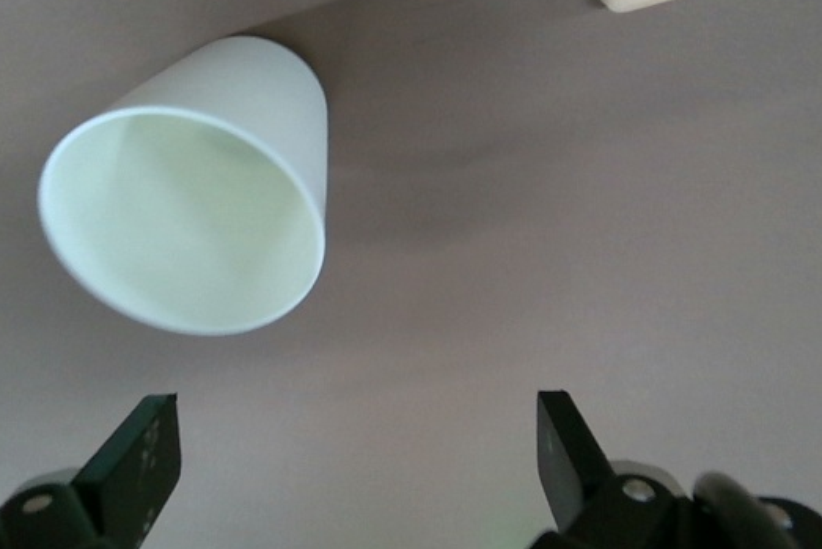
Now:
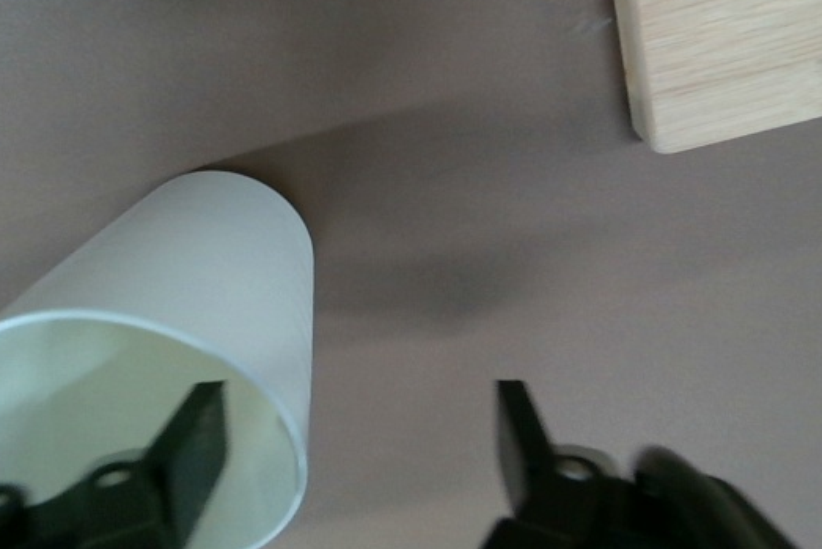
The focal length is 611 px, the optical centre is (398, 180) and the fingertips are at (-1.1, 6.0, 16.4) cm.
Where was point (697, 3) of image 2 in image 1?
out of view
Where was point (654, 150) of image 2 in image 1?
[611, 9]
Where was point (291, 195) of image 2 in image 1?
[307, 58]
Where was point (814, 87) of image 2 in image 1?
out of view
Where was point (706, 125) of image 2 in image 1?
out of view
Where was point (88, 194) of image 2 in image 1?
[139, 60]
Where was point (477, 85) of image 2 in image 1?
out of view
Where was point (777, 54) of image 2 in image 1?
out of view
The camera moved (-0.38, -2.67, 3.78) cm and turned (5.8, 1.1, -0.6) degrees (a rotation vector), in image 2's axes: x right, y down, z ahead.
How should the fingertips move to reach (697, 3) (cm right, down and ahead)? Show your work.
Match in image 1: out of view, so can't triangulate
Depth: about 14.8 cm
Right of the camera = (x - centre x) * depth / focal length = (697 - 398) * 14.8 / 611 = 7.2 cm
Down from the camera = (y - centre y) * depth / focal length = (3 - 180) * 14.8 / 611 = -4.3 cm
Offset = (right, down, depth) - fingertips = (7.2, -4.3, 14.8) - (-1.1, 6.0, 16.4) = (8.3, -10.3, -1.6) cm
If I closed now, would that point be between the fingertips? no
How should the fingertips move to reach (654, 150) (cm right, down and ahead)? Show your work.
Match in image 1: (611, 9)
Lens distortion: small
Corrected for the turn = (611, 9) rotated by (-5.8, -1.1, 0.6) degrees = (595, 77)
Shift in y = 77 - 150 = -73 px
Pixels from centre = 77 - 180 = -103 px
Depth = (focal length * move down - pixels from centre * move ahead) / shift = (611 * (-2.67) - (-103) * 3.78) / (-73) = (-1631.37 - (-389.34)) / (-73) = -1242.03 / (-73) = 17.0 cm
Right of the camera = (x - centre x) * depth / focal length = (654 - 398) * 17.0 / 611 = 7.1 cm
Down from the camera = (y - centre y) * depth / focal length = (150 - 180) * 17.0 / 611 = -0.8 cm
Offset = (right, down, depth) - fingertips = (7.1, -0.8, 17.0) - (-1.1, 6.0, 16.4) = (8.2, -6.8, 0.6) cm
If I closed now, would that point be between the fingertips? no
